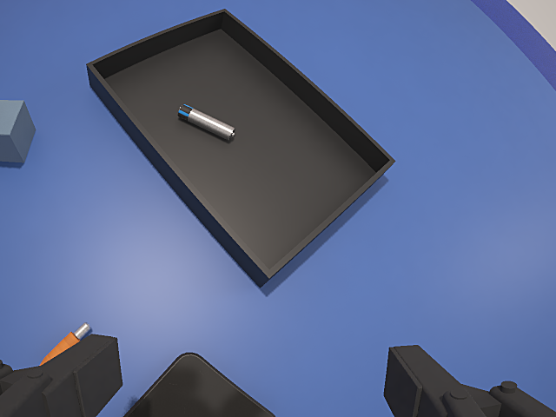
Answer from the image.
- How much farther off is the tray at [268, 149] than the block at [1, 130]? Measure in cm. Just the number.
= 8.6
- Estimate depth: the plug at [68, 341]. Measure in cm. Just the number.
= 17.7
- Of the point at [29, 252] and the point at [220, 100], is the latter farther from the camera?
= Yep.
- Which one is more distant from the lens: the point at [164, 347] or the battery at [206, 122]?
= battery at [206, 122]
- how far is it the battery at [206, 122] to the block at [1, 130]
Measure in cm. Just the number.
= 14.8
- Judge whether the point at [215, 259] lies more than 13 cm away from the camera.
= Yep.
